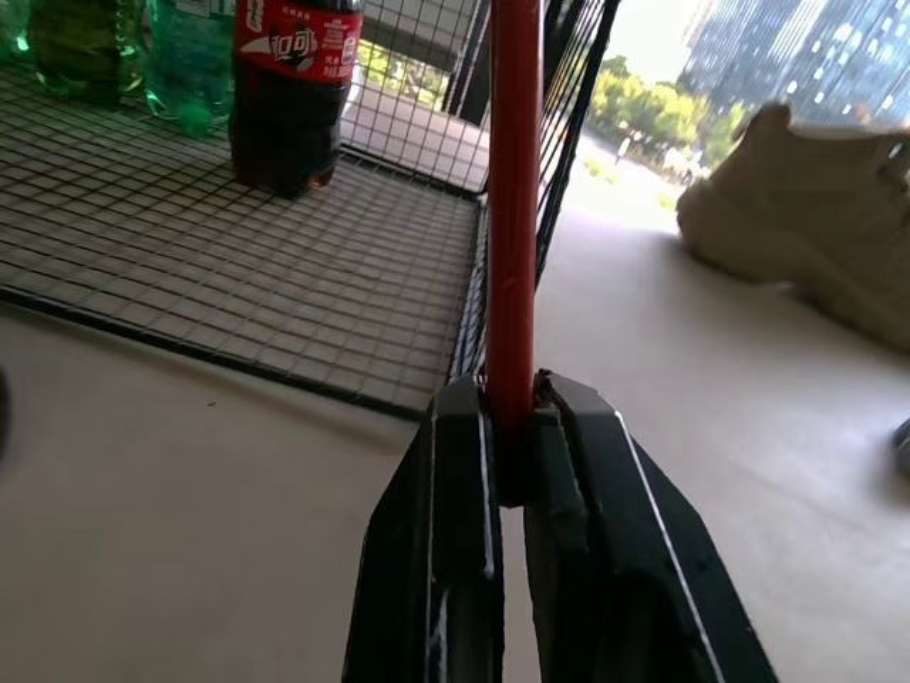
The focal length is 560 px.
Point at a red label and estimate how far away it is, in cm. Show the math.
Location: (304, 43)
Opposite edges: (237, 30), (356, 50)
Span in the image = sqrt((356 - 237)^2 + (50 - 30)^2) = 121 px
Actual span ≈ 5.6 cm
Distance from the camera = focal length * actual span / span in the image = 560 * 5.6 / 121 = 25.9 cm
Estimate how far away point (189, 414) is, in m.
0.163
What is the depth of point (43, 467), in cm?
13.7
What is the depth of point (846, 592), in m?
0.180
